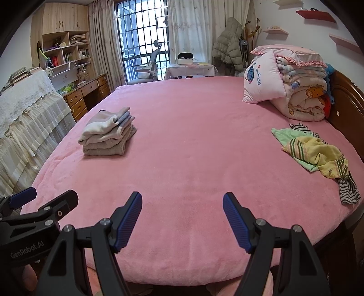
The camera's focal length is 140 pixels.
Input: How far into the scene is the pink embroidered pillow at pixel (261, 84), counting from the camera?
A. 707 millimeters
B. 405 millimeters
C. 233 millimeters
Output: A
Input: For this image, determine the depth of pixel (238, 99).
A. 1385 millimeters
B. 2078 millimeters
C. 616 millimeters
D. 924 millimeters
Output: D
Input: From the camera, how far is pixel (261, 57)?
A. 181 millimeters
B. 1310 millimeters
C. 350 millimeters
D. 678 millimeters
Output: D
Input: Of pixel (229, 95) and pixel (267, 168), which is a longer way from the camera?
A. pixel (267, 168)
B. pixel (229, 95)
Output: B
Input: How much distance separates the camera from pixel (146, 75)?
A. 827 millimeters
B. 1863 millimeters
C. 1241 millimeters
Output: B
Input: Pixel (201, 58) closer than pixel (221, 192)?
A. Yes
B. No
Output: B
